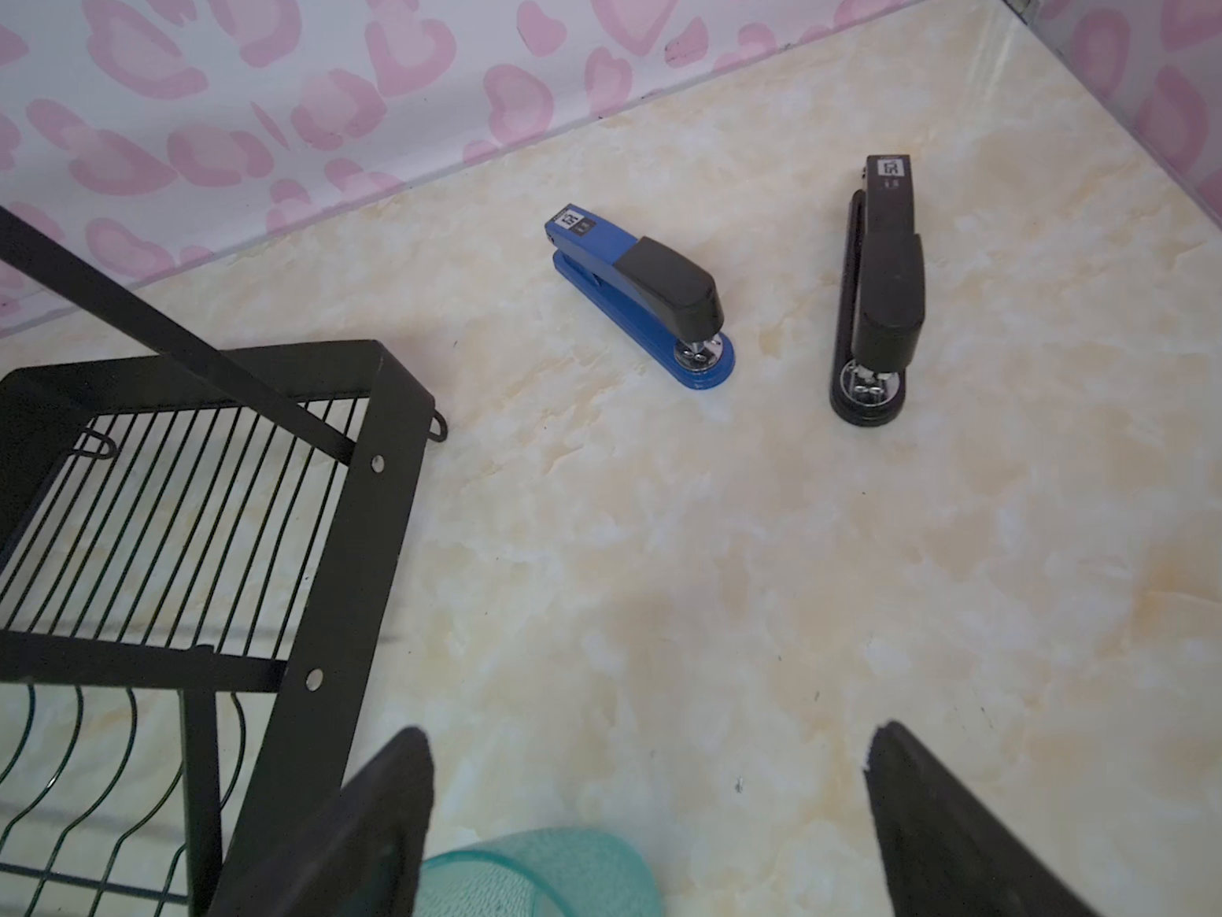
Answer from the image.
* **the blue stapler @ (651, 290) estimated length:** 145mm
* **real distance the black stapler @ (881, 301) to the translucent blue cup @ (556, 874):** 231mm
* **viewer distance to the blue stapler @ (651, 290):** 273mm
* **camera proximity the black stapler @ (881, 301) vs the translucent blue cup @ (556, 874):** the translucent blue cup
